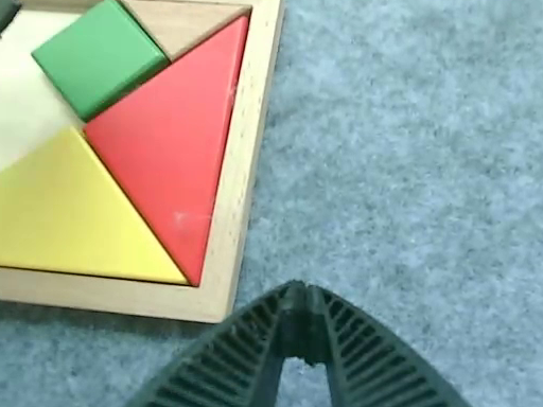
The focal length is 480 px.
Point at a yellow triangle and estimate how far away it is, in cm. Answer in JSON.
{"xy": [59, 215], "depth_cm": 14.9}
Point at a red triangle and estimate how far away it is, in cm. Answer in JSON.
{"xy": [158, 140], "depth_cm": 15.5}
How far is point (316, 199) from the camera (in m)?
0.16
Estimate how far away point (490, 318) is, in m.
0.14
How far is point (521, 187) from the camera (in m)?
0.16
